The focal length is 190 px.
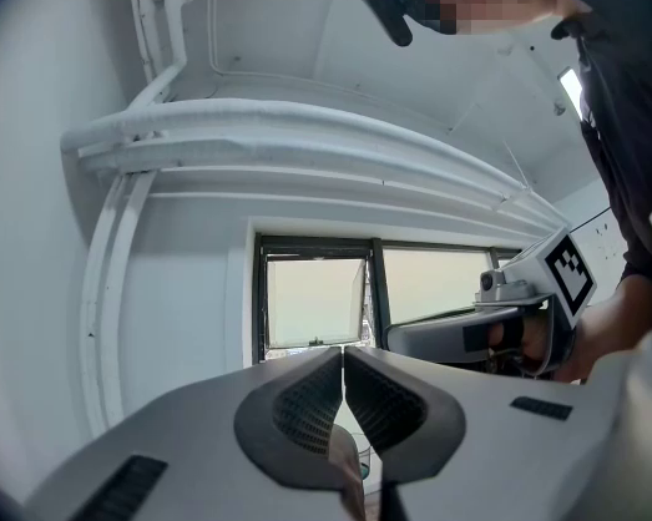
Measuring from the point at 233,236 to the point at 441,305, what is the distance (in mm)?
1817

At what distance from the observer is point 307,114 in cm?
67.4

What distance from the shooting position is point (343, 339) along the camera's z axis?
1.583 meters

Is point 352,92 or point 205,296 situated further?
point 352,92

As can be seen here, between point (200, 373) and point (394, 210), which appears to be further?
point (394, 210)

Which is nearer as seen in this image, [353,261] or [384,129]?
[384,129]

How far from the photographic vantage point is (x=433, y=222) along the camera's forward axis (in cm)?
135.1

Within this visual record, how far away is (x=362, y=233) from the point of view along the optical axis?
1.382 m

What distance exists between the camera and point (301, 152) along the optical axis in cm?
87.4

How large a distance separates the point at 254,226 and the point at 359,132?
0.832 metres

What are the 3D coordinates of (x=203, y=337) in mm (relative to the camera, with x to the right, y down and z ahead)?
(-638, 395, 861)

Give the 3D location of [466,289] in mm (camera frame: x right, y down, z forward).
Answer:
(1505, 321, 1696)

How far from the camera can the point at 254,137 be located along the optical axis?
81.6 cm

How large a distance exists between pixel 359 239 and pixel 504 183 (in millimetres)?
1221

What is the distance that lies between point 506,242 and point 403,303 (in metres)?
1.639

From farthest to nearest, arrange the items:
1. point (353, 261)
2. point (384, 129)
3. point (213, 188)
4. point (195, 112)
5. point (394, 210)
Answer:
point (353, 261)
point (394, 210)
point (213, 188)
point (384, 129)
point (195, 112)

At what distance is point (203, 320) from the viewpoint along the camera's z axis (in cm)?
88.2

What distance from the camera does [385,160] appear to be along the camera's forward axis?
0.949 meters

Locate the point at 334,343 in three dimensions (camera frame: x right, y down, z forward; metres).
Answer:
(0.068, 0.716, 1.545)

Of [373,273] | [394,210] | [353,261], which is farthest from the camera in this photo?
[353,261]

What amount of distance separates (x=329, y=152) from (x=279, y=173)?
0.348m

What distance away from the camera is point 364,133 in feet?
2.447

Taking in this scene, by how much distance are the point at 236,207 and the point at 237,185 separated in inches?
6.42
